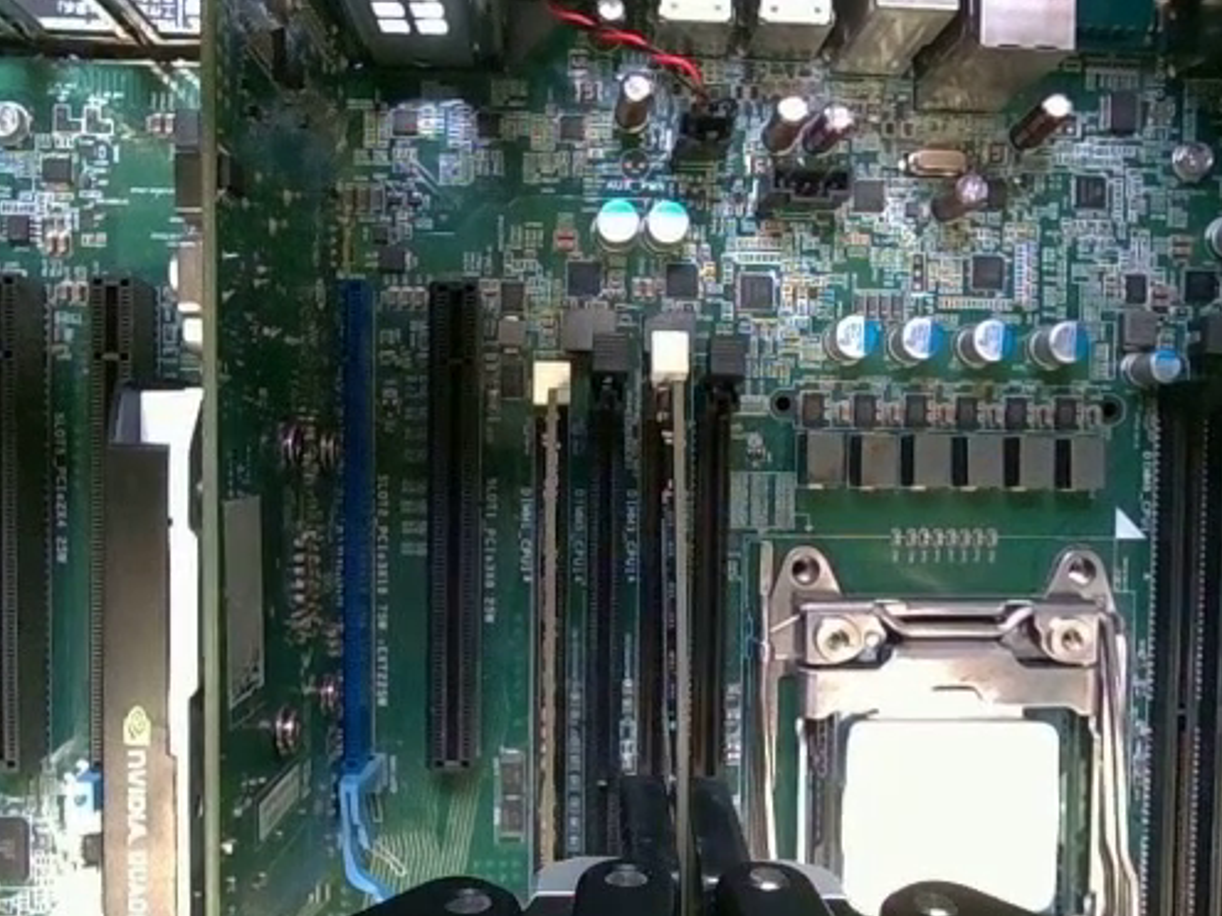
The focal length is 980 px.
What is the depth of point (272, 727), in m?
0.137
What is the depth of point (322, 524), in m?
0.160
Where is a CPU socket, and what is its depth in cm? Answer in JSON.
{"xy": [949, 771], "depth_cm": 18.6}
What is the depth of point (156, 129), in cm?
18.2
